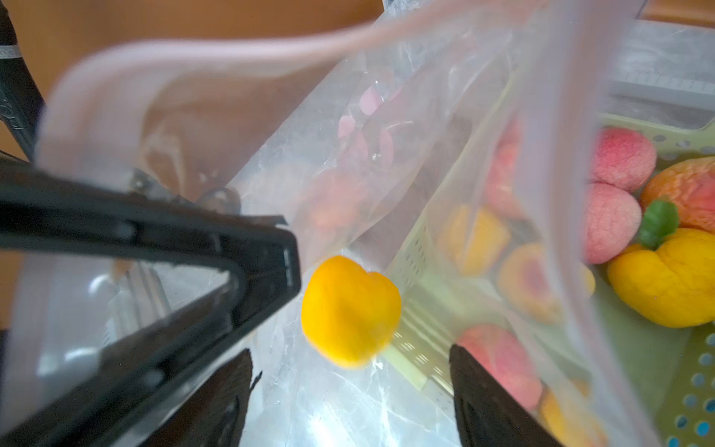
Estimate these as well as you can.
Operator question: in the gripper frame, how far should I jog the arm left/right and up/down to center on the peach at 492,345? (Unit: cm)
right 11.0 cm / down 8.2 cm
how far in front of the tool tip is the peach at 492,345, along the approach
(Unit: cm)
7.2 cm
